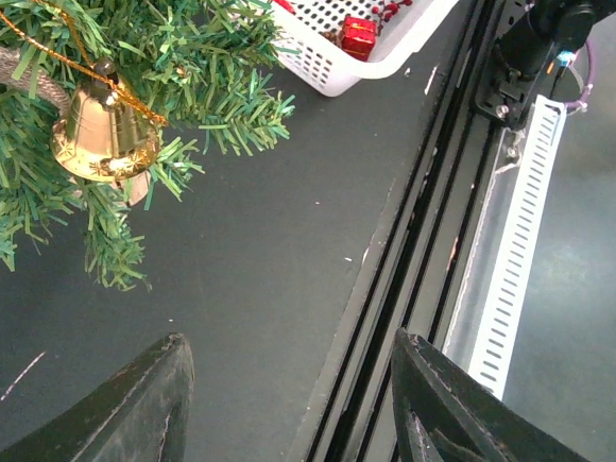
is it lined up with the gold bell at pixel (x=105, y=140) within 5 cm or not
nope

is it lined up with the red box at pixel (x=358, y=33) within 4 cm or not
nope

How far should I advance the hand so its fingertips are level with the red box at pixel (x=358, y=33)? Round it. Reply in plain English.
40 cm forward.

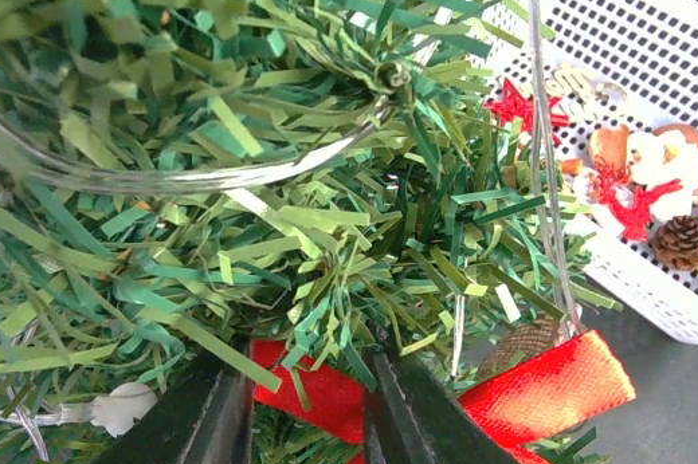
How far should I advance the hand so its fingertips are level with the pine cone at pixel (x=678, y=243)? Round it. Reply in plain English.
29 cm forward.

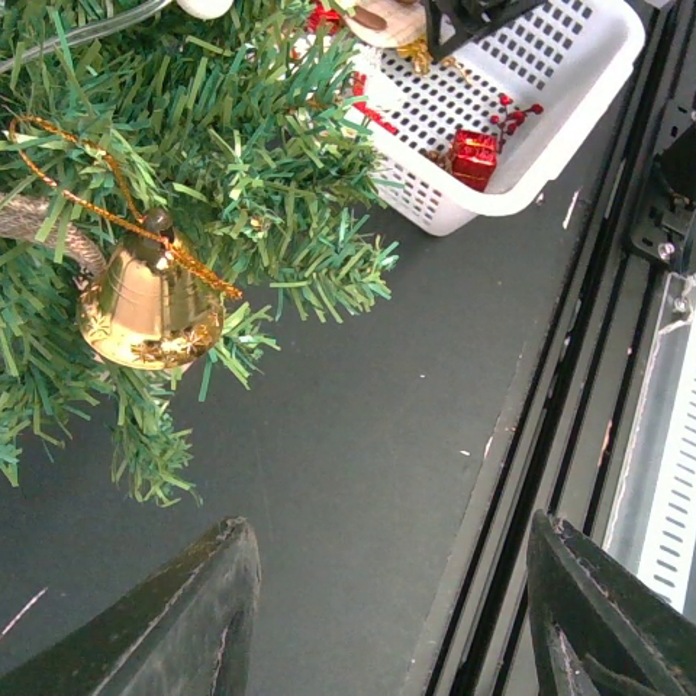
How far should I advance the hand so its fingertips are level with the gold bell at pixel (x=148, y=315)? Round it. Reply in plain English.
6 cm forward.

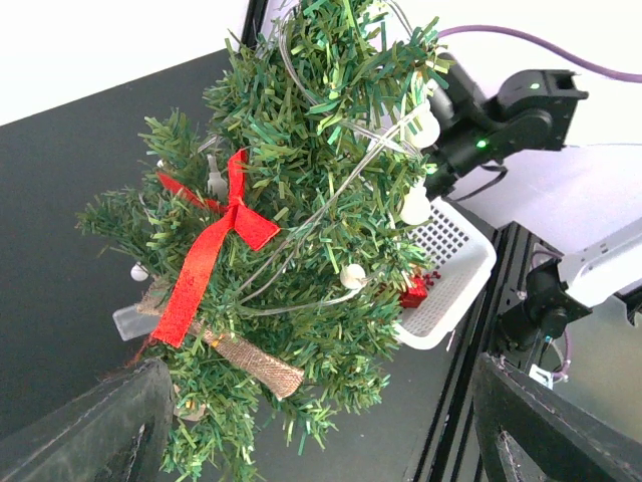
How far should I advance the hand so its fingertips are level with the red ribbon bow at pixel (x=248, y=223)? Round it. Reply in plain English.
8 cm forward.

